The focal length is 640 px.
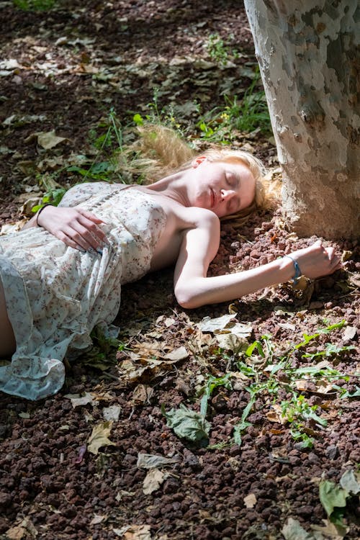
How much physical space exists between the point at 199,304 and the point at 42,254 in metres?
0.93

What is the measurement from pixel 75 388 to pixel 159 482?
0.74 metres

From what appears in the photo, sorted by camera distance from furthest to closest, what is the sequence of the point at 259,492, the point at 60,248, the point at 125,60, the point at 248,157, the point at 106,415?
the point at 125,60
the point at 248,157
the point at 60,248
the point at 106,415
the point at 259,492

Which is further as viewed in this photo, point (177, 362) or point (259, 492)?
point (177, 362)

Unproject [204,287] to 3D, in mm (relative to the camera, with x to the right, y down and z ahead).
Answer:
(137, 100, 3646)

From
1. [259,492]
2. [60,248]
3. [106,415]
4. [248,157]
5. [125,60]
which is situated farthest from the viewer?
[125,60]

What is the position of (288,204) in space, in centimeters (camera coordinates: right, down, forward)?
(70, -42, 411)

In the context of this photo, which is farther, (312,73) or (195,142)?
(195,142)

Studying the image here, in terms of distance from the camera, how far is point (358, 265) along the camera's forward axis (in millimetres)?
3807

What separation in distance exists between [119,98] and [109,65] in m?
0.80

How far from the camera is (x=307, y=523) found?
8.06 feet

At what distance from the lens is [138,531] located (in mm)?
2498

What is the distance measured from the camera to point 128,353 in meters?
3.48

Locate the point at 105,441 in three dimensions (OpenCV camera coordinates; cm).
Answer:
(-34, 78, 290)

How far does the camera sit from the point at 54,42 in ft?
23.8

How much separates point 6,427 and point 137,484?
0.72 meters

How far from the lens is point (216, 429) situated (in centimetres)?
297

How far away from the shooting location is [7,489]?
8.82 ft

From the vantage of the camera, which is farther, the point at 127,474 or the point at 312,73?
the point at 312,73

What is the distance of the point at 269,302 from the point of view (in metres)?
3.77

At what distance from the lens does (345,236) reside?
12.9 feet

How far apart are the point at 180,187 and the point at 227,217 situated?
1.33 feet

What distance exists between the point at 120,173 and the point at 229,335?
2.08 meters
